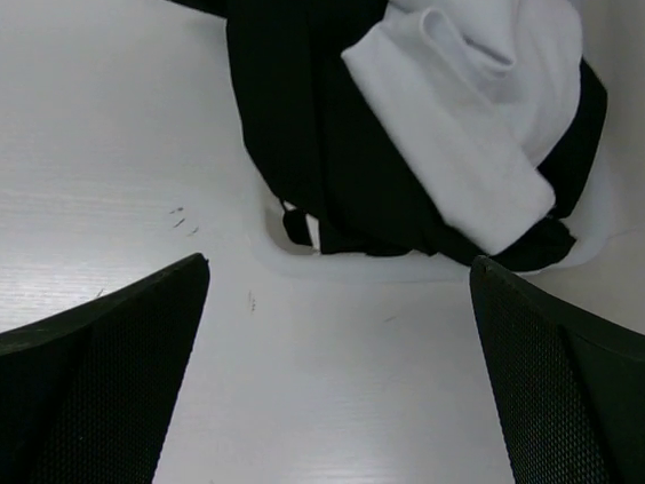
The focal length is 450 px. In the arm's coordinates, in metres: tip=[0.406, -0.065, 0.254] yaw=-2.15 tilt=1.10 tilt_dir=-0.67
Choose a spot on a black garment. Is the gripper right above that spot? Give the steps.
Black garment: at (287, 106)
Spot straight below the gripper: (298, 289)
Offset right in the image ≈ -0.018 m
Offset up in the image ≈ 0.092 m
Image right, in the arm's axes = (cos(yaw), sin(yaw)) = (cos(-2.15), sin(-2.15)) = (-0.547, -0.837)
Image up, in the arm's axes = (-sin(yaw), cos(yaw)) = (0.837, -0.547)
Move = offset right × image right + offset up × image up = -0.018 × (-0.547, -0.837) + 0.092 × (0.837, -0.547) = (0.087, -0.035) m
Goal = tip + move = (0.406, -0.065) + (0.087, -0.035) = (0.493, -0.100) m
Length of the move = √(0.087² + (-0.035)²) = 0.094 m
Lined up (within 0.02 m)? 0.094 ≥ 0.02, so no
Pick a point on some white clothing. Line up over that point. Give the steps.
White clothing: at (460, 84)
Spot straight below the gripper: (298, 289)
Offset right in the image ≈ 0.073 m
Offset up in the image ≈ 0.104 m
Image right, in the arm's axes = (cos(yaw), sin(yaw)) = (cos(-2.15), sin(-2.15)) = (-0.547, -0.837)
Image up, in the arm's axes = (-sin(yaw), cos(yaw)) = (0.837, -0.547)
Move = offset right × image right + offset up × image up = 0.073 × (-0.547, -0.837) + 0.104 × (0.837, -0.547) = (0.047, -0.118) m
Goal = tip + move = (0.406, -0.065) + (0.047, -0.118) = (0.453, -0.183) m
Length of the move = √(0.047² + (-0.118)²) = 0.127 m
Lined up before moving (within 0.02 m)? 0.127 ≥ 0.02, so no
